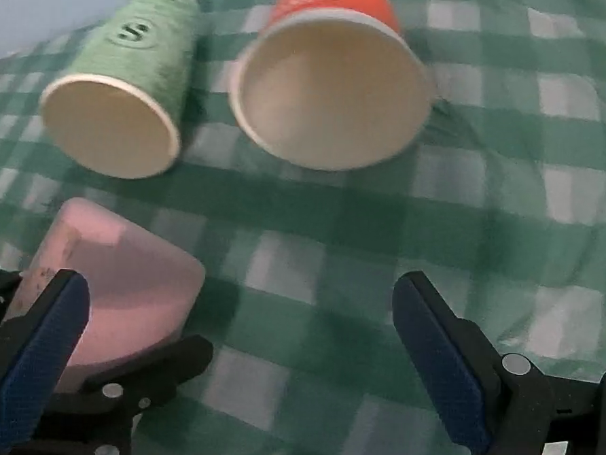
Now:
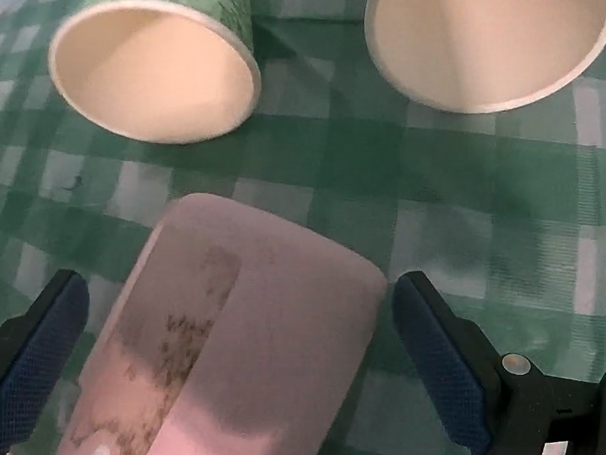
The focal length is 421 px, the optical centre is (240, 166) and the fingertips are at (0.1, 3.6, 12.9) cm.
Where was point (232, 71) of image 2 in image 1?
[159, 132]
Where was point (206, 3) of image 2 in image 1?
[144, 82]
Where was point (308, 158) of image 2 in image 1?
[209, 196]
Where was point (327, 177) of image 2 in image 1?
[219, 210]
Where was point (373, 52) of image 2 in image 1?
[248, 125]
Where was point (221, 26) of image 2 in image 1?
[151, 99]
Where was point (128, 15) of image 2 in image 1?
[91, 85]
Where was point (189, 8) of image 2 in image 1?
[131, 85]
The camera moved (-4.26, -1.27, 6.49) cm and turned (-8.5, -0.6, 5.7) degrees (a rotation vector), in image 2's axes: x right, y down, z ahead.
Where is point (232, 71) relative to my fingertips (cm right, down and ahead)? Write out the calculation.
In image 1: (159, 132)
Lens distortion: small
Corrected for the turn = (159, 132) rotated by (8.5, 0.6, -5.7) degrees = (156, 76)
Parallax in x = 156 - 232 = -76 px
Pixels from centre = 156 - 240 = -84 px
Depth = (focal length * move right - pixels from centre * move ahead) / parallax = (421 * (-4.26) - (-84) * 6.49) / (-76) = (-1793.46 - (-545.16)) / (-76) = -1248.3 / (-76) = 16.4 cm
Right of the camera = (x - centre x) * depth / focal length = (232 - 240) * 16.4 / 421 = -0.3 cm
Down from the camera = (y - centre y) * depth / focal length = (71 - 166) * 16.4 / 421 = -3.7 cm
From the fingertips = (right, down, depth) - fingertips = (-0.3, -3.7, 16.4) - (0.1, 3.6, 12.9) = (-0.4, -7.3, 3.5) cm
Would closing now pinch that exact spot? no
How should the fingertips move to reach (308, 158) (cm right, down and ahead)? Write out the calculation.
In image 1: (209, 196)
Lens distortion: small
Corrected for the turn = (209, 196) rotated by (8.5, 0.6, -5.7) degrees = (213, 136)
Parallax in x = 213 - 308 = -95 px
Pixels from centre = 213 - 240 = -27 px
Depth = (focal length * move right - pixels from centre * move ahead) / parallax = (421 * (-4.26) - (-27) * 6.49) / (-95) = (-1793.46 - (-175.23)) / (-95) = -1618.23 / (-95) = 17.0 cm
Right of the camera = (x - centre x) * depth / focal length = (308 - 240) * 17.0 / 421 = 2.7 cm
Down from the camera = (y - centre y) * depth / focal length = (158 - 166) * 17.0 / 421 = -0.3 cm
From the fingertips = (right, down, depth) - fingertips = (2.7, -0.3, 17.0) - (0.1, 3.6, 12.9) = (2.6, -3.9, 4.1) cm
Would closing now pinch that exact spot? no
